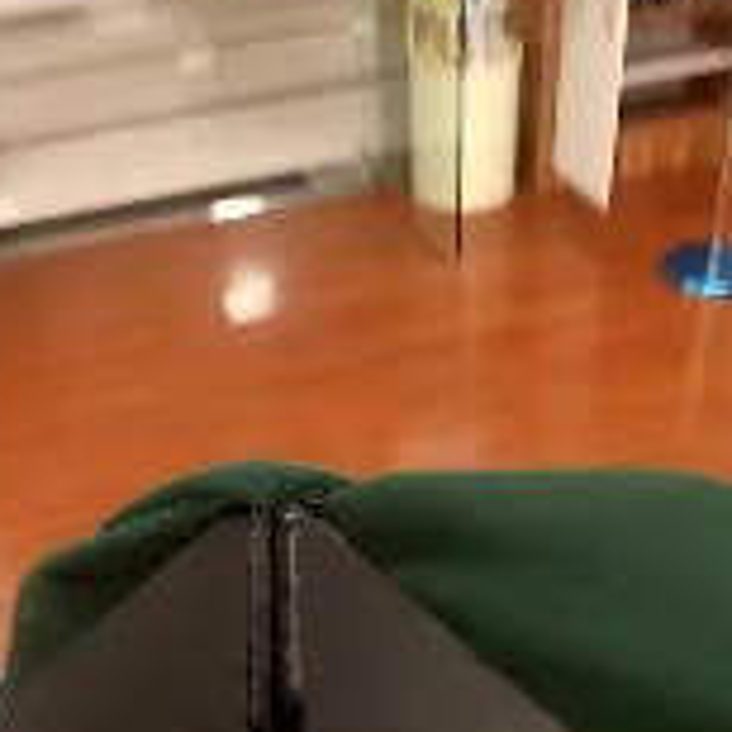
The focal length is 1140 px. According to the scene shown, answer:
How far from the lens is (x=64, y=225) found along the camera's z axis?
2584 mm

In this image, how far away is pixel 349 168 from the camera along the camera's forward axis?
2.734 m

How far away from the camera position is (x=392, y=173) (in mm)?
2759

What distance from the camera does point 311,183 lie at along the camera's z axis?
8.935 feet
